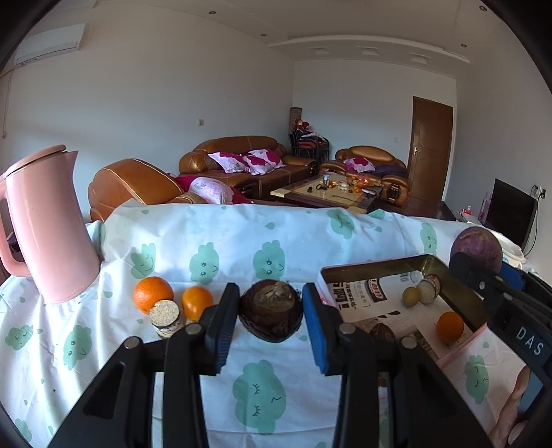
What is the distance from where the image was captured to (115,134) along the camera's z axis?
1.561m

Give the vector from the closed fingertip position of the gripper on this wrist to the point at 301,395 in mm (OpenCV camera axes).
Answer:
(27, 99, 7)

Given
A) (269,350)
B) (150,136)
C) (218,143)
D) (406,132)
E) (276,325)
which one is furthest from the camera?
(406,132)

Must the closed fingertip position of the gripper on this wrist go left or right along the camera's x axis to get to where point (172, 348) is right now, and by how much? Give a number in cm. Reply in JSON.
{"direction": "left", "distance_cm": 3.5}

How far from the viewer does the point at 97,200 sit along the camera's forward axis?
122.6 cm

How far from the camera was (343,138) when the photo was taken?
3858 mm

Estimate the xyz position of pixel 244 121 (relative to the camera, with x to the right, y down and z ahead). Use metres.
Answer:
(-0.415, -1.888, 3.111)

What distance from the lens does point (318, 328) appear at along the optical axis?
3.15 inches

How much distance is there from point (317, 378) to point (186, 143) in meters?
2.831

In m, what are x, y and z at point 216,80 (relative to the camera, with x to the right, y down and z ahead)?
(-0.764, -2.237, 2.367)

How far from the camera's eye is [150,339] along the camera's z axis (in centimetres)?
17.7

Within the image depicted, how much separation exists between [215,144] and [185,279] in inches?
104.32

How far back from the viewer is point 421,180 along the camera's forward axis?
3366 millimetres

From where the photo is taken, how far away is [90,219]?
5.087 feet

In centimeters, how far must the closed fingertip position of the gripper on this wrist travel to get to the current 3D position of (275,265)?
15.9

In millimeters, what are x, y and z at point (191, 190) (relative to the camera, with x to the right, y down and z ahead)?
(-516, -297, 1299)

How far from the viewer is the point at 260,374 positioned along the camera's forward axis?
0.517ft

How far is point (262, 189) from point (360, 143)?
8.966ft

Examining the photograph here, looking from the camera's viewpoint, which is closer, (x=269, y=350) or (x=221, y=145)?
(x=269, y=350)

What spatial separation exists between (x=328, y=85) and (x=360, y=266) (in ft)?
15.566

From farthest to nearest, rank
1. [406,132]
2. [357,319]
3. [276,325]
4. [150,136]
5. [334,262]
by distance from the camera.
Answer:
[406,132]
[150,136]
[334,262]
[357,319]
[276,325]

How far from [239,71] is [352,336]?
373.9 centimetres

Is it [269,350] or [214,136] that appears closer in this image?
[269,350]

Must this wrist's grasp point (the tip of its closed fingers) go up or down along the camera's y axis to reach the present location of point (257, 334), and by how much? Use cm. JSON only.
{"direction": "down", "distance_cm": 2.1}

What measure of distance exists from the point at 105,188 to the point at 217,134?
2078 mm

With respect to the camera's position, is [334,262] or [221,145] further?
[221,145]

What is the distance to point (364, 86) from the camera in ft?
10.412
